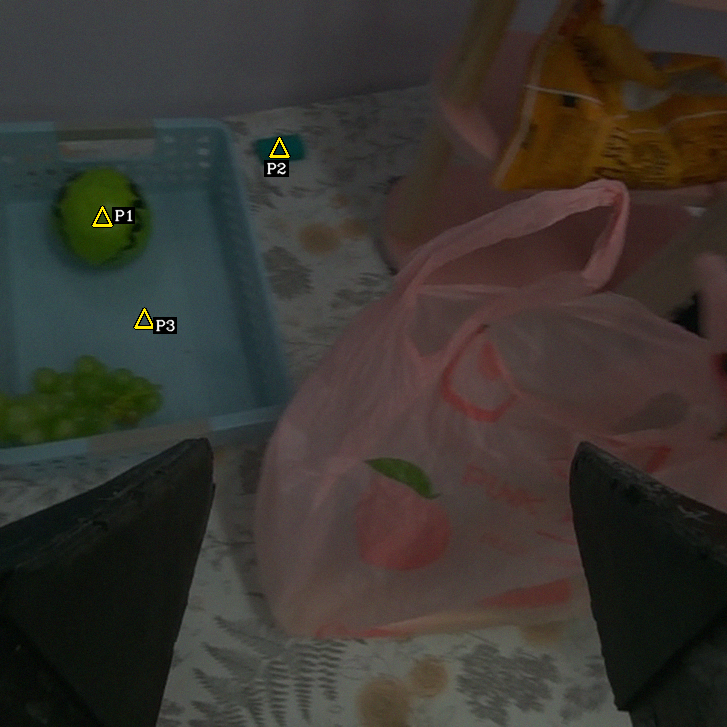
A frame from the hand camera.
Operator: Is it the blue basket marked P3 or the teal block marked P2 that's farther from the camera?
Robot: teal block
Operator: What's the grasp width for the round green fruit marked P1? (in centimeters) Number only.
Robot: 7.6
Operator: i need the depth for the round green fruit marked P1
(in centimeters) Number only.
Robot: 52.5
